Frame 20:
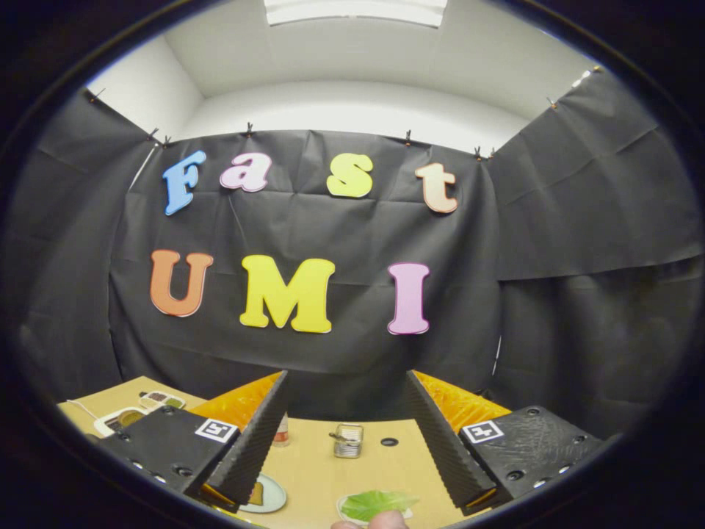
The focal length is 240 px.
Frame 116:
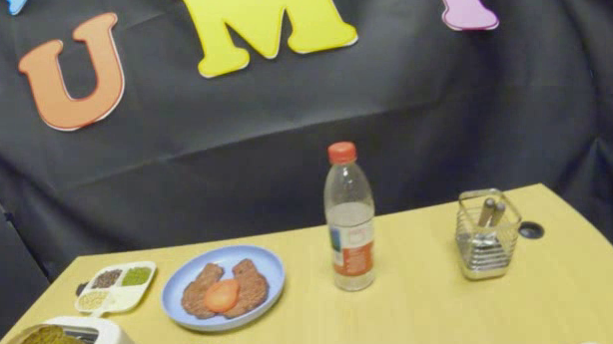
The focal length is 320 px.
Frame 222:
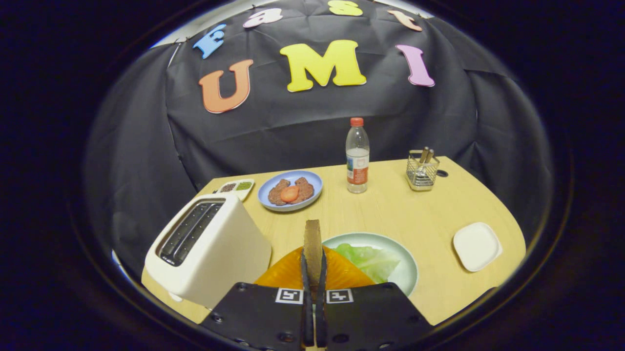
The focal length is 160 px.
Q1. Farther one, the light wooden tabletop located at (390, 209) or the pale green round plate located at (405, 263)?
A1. light wooden tabletop

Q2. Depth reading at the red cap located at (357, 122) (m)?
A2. 0.362

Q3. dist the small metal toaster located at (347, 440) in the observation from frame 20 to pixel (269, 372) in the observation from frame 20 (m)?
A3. 0.454

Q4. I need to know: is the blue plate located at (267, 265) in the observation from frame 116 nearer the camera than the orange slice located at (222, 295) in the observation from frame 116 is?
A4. no

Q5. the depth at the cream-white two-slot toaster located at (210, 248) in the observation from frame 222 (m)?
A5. 0.127

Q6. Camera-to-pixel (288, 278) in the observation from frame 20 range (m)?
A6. 0.877

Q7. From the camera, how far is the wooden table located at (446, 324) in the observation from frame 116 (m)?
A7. 0.348

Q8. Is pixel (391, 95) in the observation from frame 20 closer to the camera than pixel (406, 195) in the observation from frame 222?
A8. no

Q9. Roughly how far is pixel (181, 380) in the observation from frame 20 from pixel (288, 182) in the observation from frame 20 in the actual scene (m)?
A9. 1.119

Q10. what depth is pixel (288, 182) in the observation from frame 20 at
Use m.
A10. 0.942

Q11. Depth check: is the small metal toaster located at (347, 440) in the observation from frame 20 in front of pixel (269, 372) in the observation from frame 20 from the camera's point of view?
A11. yes

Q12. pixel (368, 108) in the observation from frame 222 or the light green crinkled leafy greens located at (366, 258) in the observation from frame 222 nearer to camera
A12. light green crinkled leafy greens located at (366, 258) in the observation from frame 222

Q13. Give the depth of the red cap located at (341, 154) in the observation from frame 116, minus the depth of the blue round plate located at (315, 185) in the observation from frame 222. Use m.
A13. -0.110

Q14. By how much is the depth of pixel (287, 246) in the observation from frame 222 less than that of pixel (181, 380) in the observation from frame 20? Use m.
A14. 0.398

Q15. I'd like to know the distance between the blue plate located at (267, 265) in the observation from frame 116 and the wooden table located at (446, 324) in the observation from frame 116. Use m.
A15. 0.316

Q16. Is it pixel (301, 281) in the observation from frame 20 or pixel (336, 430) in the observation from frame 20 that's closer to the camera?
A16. pixel (336, 430) in the observation from frame 20

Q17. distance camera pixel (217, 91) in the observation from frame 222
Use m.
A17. 0.562

